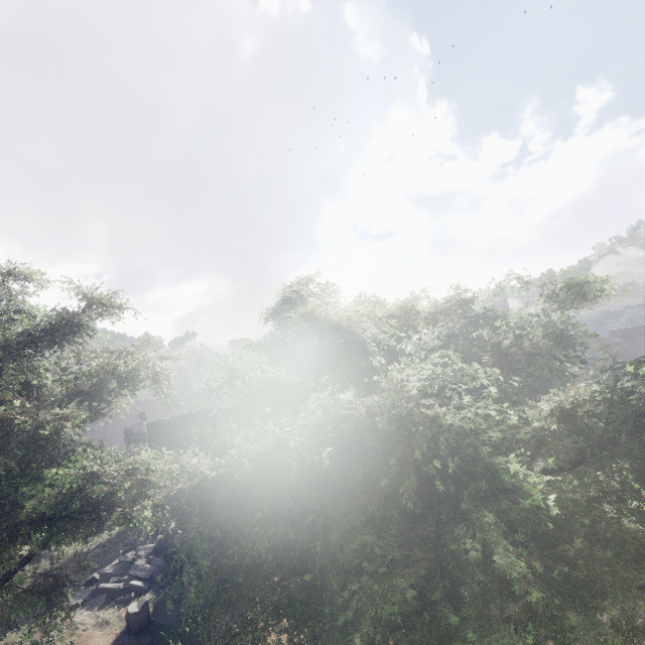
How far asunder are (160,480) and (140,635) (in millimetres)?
6517

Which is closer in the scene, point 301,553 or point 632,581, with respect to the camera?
point 632,581

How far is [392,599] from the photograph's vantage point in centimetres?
193

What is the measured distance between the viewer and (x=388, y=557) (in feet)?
6.70

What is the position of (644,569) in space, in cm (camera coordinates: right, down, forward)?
(381, 292, 381)

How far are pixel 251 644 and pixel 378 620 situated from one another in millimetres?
1616

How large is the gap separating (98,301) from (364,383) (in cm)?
694

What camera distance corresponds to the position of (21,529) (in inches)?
198

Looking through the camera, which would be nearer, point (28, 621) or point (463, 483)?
point (463, 483)

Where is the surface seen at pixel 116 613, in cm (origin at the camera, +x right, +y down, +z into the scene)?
(-581, 820, 909)

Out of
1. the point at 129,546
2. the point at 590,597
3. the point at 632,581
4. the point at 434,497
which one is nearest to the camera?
the point at 434,497

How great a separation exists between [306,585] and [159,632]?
6.36 m

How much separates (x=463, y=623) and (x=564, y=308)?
3538 millimetres

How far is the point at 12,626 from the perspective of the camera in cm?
876

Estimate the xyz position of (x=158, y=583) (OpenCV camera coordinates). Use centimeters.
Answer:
(-516, 820, 1016)

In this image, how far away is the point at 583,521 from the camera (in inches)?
99.1

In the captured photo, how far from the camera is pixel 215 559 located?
5316mm

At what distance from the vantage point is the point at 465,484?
255 centimetres

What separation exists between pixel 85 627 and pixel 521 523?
12.2 meters

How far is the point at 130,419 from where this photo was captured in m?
40.8

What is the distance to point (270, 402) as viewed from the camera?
14.3 feet

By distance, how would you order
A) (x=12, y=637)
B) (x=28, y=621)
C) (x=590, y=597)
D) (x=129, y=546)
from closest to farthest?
1. (x=590, y=597)
2. (x=12, y=637)
3. (x=28, y=621)
4. (x=129, y=546)

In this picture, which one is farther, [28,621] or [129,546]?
[129,546]
